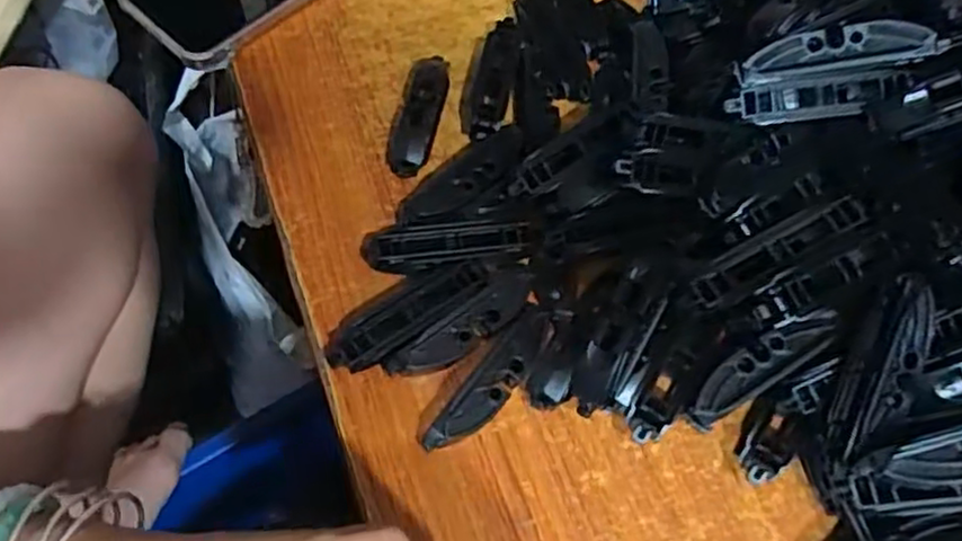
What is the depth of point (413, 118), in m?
0.40
